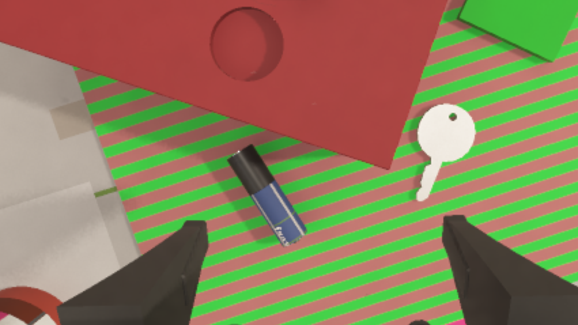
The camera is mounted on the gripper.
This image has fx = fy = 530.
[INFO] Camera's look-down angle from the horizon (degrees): 82 deg
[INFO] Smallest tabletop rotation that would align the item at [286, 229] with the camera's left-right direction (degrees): 57 deg
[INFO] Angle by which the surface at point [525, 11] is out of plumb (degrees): 90 deg
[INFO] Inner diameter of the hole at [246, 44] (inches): 1.1 in
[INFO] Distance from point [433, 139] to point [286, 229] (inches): 3.3 in
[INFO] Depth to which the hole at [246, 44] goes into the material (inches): 0.2 in
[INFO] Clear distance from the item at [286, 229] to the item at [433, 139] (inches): 2.2 in
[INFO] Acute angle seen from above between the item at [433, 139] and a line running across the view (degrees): 90 deg
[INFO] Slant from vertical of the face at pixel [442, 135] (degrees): 90 deg
